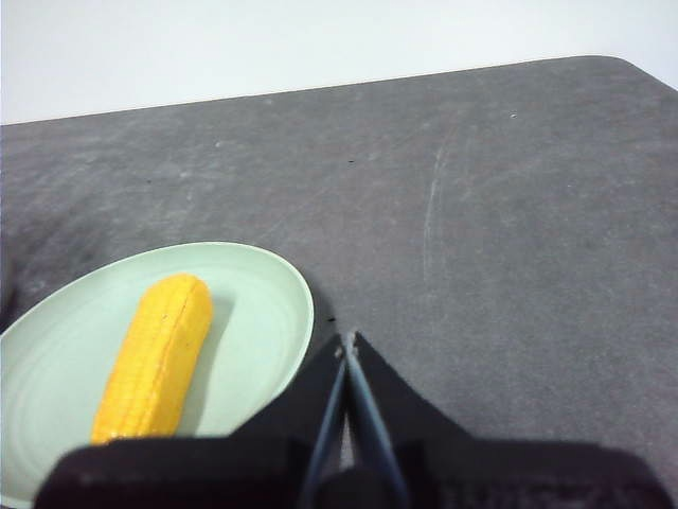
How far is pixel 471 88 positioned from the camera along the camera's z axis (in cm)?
66.1

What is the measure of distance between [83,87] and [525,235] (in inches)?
29.48

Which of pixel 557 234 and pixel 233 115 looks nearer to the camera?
pixel 557 234

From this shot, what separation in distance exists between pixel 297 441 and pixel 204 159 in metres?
0.55

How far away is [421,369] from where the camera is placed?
27.1cm

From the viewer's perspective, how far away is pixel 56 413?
0.27m

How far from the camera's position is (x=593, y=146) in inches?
18.37

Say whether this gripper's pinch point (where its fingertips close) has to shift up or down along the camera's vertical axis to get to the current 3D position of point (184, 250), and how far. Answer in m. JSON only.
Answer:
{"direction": "up", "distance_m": 0.028}

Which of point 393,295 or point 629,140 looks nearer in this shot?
point 393,295

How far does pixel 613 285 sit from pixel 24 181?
64.4 centimetres

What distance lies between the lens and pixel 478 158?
1.576 ft

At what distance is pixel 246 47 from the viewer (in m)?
0.73

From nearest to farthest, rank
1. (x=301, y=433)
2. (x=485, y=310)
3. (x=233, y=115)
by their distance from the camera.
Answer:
(x=301, y=433)
(x=485, y=310)
(x=233, y=115)

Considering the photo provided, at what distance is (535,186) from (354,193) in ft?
0.53

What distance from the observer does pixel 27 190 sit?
567 mm

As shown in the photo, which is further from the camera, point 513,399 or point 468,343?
point 468,343

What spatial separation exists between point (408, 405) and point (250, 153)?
0.52 m

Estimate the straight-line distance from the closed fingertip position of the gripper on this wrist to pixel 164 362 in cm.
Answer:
15.3

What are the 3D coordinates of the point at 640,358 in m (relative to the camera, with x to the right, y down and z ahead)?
(0.157, 0.057, 0.257)

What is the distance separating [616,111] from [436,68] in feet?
0.97

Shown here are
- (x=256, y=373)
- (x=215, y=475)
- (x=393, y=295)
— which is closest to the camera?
(x=215, y=475)

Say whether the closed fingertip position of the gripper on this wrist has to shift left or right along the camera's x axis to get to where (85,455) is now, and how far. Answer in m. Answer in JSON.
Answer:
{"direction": "left", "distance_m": 0.030}

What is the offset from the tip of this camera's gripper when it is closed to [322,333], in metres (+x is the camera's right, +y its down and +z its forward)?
(-0.016, 0.026, 0.172)

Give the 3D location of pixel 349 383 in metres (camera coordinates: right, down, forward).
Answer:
(0.000, 0.031, 0.113)

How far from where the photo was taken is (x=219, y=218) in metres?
0.45

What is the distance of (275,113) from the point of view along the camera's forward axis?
0.68m

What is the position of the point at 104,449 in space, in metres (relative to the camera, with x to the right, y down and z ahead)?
(-0.028, 0.023, 0.056)
